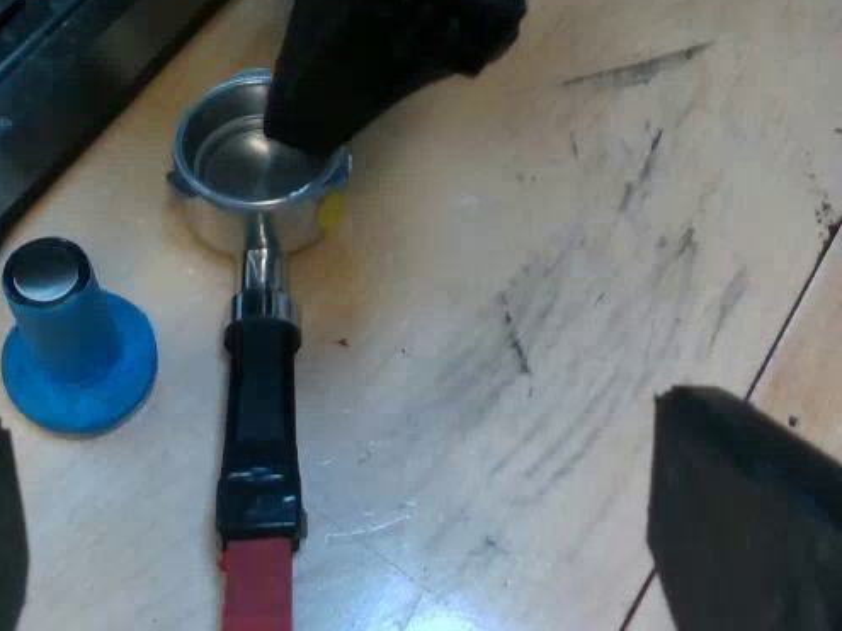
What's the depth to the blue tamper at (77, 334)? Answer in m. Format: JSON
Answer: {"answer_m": 0.304}
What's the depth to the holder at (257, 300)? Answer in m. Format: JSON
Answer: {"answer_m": 0.340}
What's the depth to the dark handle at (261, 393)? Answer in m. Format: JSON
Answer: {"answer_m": 0.323}
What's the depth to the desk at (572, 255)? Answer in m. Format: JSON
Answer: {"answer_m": 0.379}
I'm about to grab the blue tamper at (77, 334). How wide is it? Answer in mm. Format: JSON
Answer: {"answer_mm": 48}
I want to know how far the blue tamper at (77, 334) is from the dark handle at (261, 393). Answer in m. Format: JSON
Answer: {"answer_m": 0.060}
